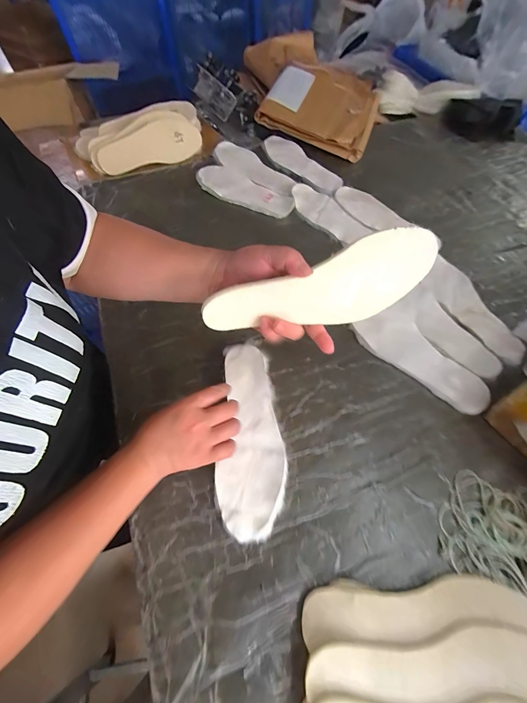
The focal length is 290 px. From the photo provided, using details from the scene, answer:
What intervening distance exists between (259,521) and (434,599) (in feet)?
0.681

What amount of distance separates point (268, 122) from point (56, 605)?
980 millimetres

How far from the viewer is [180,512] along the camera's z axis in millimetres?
376

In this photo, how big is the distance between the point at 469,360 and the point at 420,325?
0.093 meters

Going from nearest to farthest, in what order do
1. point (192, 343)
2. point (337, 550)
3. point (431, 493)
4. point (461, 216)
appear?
1. point (337, 550)
2. point (431, 493)
3. point (192, 343)
4. point (461, 216)

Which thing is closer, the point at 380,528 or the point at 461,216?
the point at 380,528

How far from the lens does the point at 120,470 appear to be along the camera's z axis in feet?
1.038

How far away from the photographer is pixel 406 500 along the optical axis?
1.276 ft

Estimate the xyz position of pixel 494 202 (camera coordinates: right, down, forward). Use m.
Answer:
(0.552, -0.355, 0.695)

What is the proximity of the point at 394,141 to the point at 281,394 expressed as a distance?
854 mm

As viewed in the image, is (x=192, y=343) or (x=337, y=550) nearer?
(x=337, y=550)

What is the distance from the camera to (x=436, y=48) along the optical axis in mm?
1008

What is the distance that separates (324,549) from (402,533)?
0.339 feet

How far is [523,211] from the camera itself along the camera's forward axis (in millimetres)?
673

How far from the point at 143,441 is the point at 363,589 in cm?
29.7

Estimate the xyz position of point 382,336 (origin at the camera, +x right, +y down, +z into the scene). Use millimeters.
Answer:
(205, -27, 501)

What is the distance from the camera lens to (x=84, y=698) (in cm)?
73.6

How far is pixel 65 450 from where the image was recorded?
0.913 feet

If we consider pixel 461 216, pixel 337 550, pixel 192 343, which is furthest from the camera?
pixel 461 216

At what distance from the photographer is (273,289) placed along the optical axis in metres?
0.291

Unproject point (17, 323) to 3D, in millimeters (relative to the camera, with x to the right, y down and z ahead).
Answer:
(-185, -21, 220)

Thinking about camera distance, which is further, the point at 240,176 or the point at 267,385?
the point at 240,176

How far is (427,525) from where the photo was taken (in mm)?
374
